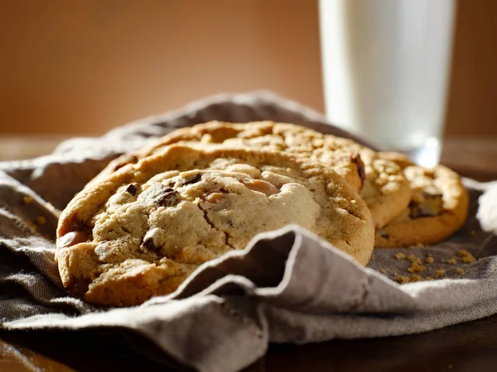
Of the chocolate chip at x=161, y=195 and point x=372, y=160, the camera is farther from point x=372, y=160.
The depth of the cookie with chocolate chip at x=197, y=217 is 0.274 m.
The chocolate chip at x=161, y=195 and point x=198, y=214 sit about 0.014 m from each other.
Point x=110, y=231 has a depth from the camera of 0.278 m.
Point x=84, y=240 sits 0.281 m from the camera.
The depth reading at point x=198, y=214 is 0.275 m.
